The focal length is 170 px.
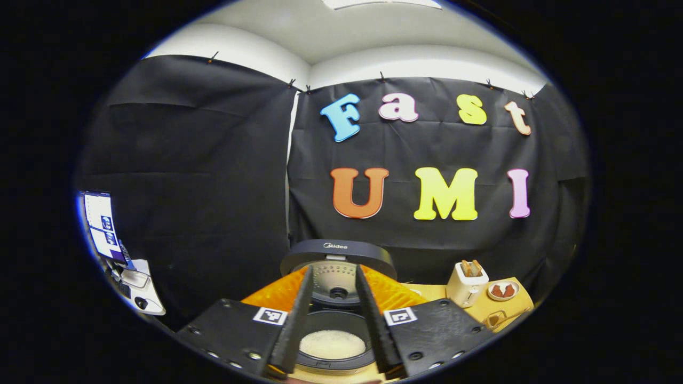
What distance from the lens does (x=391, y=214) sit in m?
0.78

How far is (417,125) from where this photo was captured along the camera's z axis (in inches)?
31.07

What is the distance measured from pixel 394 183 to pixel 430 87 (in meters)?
0.77

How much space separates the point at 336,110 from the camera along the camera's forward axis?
966mm

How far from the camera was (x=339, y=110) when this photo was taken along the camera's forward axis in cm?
96.0

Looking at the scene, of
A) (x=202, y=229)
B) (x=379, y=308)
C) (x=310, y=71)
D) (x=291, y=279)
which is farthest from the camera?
(x=310, y=71)

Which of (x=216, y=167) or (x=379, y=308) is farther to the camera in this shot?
(x=216, y=167)

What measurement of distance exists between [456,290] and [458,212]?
418 mm

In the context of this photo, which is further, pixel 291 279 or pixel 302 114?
pixel 302 114

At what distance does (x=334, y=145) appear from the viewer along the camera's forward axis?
96.4 centimetres

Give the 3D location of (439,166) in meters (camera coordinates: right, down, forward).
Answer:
(0.490, -0.151, 0.715)

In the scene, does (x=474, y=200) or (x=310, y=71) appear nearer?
(x=474, y=200)

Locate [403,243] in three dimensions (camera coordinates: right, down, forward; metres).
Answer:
(0.301, 0.264, 0.722)

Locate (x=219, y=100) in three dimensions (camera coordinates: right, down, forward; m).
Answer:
(-0.595, -0.527, 0.561)

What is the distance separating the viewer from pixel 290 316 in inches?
2.41

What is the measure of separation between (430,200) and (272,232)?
91.8 cm

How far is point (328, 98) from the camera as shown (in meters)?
1.02

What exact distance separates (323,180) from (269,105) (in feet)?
2.09

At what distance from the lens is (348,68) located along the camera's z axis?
128.7cm

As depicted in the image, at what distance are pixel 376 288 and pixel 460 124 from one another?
98.2 centimetres

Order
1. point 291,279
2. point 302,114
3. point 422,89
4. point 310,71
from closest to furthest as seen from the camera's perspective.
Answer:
point 291,279 < point 422,89 < point 302,114 < point 310,71

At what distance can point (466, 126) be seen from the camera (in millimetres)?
655

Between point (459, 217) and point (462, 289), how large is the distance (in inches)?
16.05
